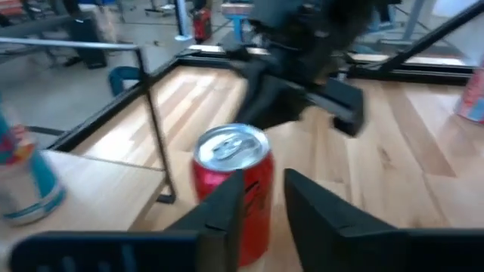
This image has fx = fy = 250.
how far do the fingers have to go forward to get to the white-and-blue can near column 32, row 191 Approx. 8.2 cm.
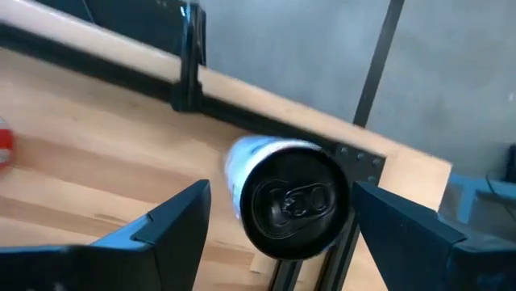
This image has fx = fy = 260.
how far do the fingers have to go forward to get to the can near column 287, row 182 Approx. 0.8 cm.
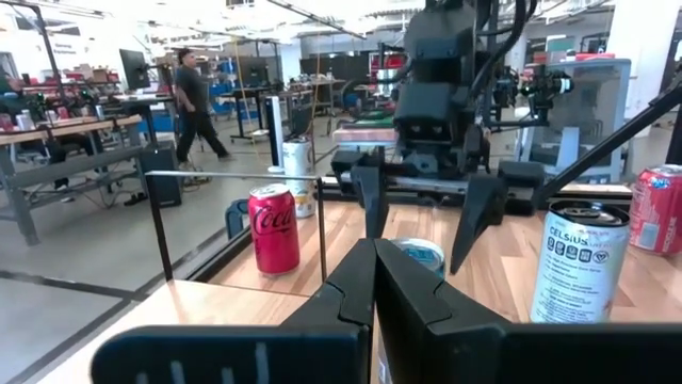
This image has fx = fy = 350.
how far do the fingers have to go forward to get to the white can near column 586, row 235 Approx. 13.4 cm.
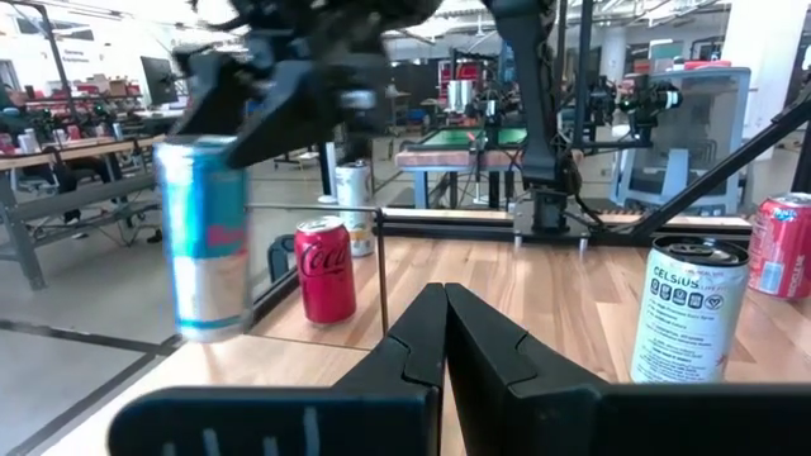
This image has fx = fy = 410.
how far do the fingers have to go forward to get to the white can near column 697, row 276 Approx. 13.4 cm.
